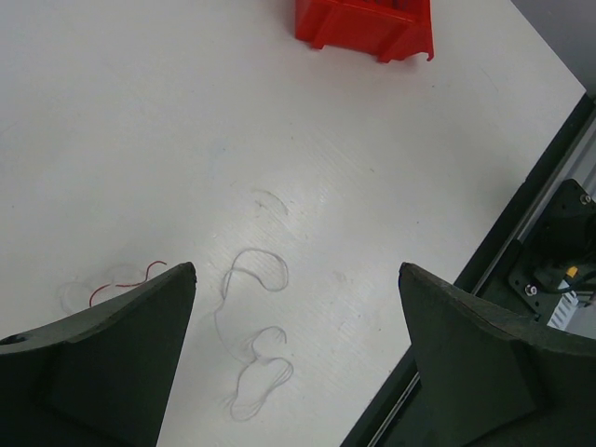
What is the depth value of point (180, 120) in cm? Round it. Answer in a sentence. The z-distance from the camera to point (180, 120) is 37 centimeters.
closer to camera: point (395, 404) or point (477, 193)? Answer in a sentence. Of the two, point (395, 404) and point (477, 193), the one nearest the camera is point (395, 404).
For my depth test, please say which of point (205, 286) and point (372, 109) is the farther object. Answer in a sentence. Between point (205, 286) and point (372, 109), the one lying at greater depth is point (372, 109).
